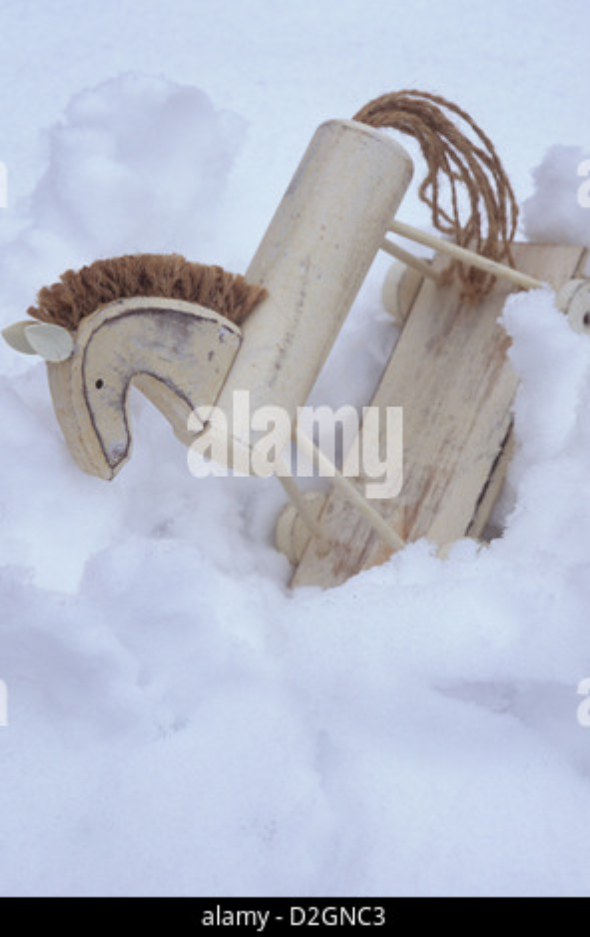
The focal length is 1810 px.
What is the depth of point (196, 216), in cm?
103.8
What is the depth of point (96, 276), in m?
0.827
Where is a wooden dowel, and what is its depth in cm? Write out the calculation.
Pixel: (465, 256)
Edges: (391, 224), (541, 288)
Size in pixels = √((541 − 391)² + (288 − 224)²) = 163 px
True size ≈ 8.5 cm
Distance from the camera = focal length × true size / size in pixels = 1810 × 8.5 / 163 = 94.4 cm
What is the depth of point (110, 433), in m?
0.843
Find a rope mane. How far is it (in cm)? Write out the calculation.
Pixel: (144, 284)
Edges: (38, 294), (262, 288)
Size in pixels = √((262 − 38)² + (294 − 288)²) = 224 px
True size ≈ 10.3 cm
Distance from the camera = focal length × true size / size in pixels = 1810 × 10.3 / 224 = 83.2 cm
